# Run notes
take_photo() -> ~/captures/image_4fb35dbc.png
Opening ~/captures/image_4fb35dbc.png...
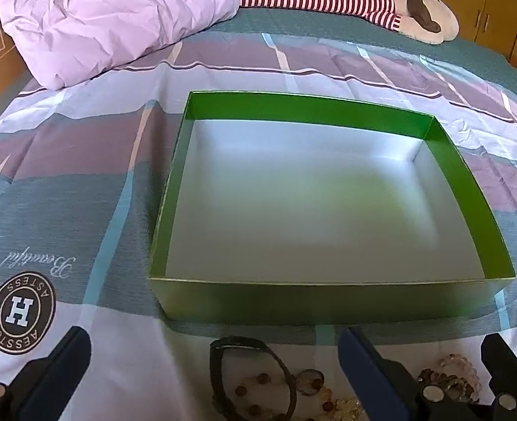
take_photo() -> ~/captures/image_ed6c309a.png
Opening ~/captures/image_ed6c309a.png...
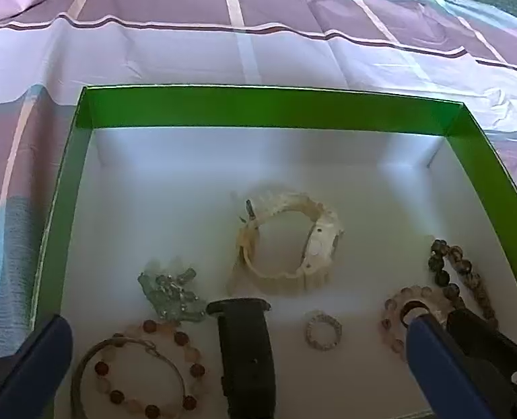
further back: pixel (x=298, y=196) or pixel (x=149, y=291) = Pixel (x=298, y=196).
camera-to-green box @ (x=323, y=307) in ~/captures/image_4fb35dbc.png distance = 19.1 centimeters.
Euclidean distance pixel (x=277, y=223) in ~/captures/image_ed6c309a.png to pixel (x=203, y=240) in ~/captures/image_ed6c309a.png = 5.1 centimeters.
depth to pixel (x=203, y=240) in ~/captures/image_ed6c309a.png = 26.5 centimeters.
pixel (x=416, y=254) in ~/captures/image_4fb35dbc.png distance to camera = 26.9 centimeters.
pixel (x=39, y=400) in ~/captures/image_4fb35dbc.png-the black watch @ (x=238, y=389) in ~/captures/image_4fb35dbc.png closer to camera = Pixel (x=39, y=400) in ~/captures/image_4fb35dbc.png.
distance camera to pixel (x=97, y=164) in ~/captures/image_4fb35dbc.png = 31.9 centimeters.
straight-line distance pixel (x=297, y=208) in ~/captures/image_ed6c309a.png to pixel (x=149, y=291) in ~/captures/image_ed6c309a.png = 10.6 centimeters.
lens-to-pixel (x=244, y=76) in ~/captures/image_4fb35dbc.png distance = 46.7 centimeters.
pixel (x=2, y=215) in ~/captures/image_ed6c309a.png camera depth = 25.1 centimeters.
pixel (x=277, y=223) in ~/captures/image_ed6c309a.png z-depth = 27.9 centimeters.
